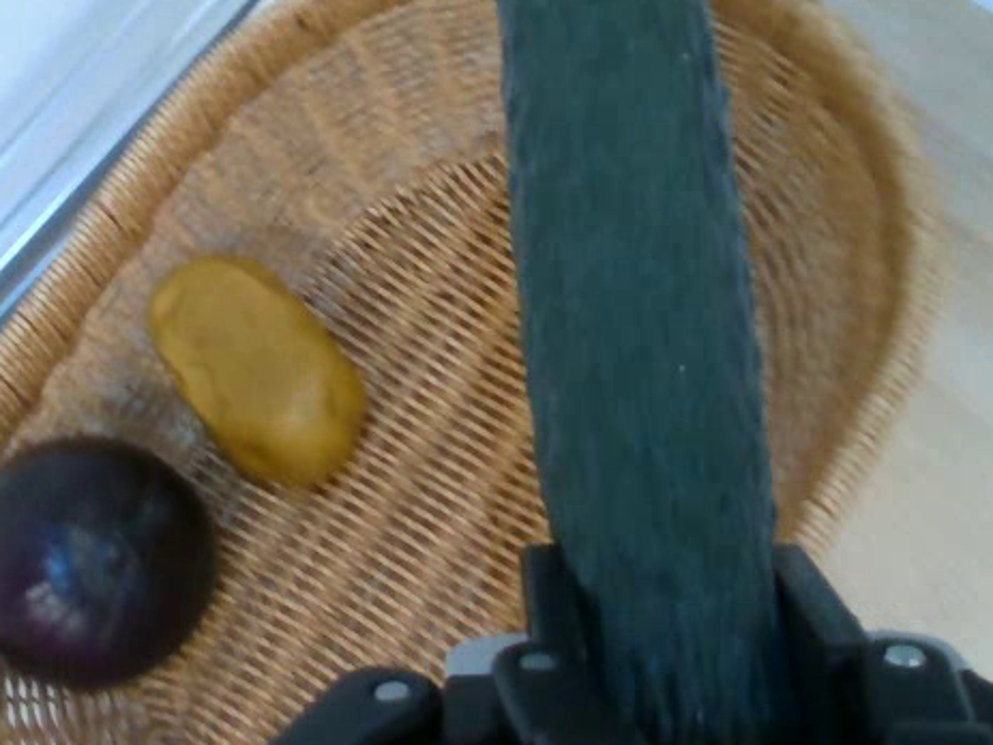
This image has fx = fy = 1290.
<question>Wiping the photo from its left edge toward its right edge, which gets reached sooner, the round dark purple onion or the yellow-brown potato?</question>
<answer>the round dark purple onion</answer>
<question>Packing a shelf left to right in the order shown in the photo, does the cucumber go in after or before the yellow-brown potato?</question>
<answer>after</answer>
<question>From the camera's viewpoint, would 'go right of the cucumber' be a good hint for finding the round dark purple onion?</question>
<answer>no</answer>
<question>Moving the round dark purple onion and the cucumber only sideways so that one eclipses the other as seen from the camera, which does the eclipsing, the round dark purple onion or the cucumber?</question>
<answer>the cucumber</answer>
